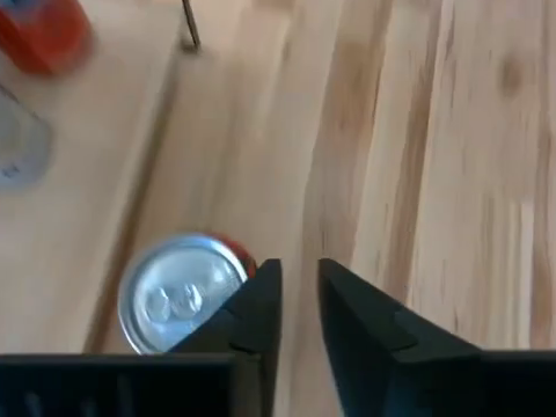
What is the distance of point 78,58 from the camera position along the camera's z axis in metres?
0.26

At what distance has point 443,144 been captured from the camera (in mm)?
308

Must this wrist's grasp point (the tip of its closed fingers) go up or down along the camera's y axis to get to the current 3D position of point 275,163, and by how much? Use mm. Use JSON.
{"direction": "up", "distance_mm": 56}

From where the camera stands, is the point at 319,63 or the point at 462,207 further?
the point at 319,63

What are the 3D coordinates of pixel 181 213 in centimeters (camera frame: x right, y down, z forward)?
(-7.5, 0.4, 28.8)

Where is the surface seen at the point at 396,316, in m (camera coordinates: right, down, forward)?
(0.022, 0.020, 0.070)

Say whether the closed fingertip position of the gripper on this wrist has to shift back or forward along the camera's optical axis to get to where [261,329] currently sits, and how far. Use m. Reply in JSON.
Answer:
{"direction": "back", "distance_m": 0.044}

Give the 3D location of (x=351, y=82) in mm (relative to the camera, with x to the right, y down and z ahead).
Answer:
(62, -107, 322)

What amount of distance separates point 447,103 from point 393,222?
11.6 cm

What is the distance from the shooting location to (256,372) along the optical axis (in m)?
0.05

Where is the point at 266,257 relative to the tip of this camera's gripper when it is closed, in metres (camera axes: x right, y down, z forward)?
(-0.015, 0.017, 0.171)

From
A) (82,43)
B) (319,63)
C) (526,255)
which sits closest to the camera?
(82,43)

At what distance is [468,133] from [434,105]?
3.6 centimetres

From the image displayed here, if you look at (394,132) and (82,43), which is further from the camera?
(394,132)

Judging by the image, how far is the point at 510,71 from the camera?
12.88 inches

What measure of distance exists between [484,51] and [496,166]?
10.8cm

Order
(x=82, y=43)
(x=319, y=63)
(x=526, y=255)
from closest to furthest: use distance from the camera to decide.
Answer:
(x=82, y=43)
(x=526, y=255)
(x=319, y=63)

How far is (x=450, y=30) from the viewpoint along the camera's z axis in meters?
0.34

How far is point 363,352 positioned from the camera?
2.75 inches

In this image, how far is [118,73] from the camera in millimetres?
269

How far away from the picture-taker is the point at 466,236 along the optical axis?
0.943 feet

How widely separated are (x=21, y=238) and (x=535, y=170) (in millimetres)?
380

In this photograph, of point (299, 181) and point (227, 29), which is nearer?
point (299, 181)

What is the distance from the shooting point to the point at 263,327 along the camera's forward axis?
66mm

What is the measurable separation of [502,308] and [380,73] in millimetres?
209

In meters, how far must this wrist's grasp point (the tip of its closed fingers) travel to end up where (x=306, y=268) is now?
0.17

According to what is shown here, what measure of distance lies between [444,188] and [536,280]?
0.09 m
